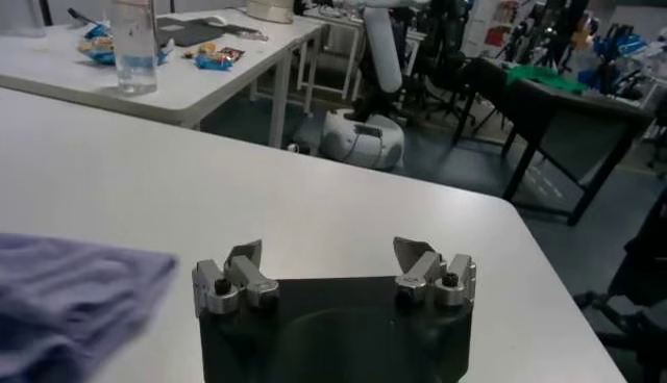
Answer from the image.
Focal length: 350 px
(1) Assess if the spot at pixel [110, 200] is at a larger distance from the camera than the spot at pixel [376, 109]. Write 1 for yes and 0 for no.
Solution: 0
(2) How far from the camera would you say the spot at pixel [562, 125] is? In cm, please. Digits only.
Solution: 193
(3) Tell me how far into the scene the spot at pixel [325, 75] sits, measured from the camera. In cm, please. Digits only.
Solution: 409
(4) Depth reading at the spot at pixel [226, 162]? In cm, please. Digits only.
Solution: 50
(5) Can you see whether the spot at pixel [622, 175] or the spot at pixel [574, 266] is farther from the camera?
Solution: spot at pixel [622, 175]
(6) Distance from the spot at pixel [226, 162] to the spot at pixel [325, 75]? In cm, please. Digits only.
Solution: 384
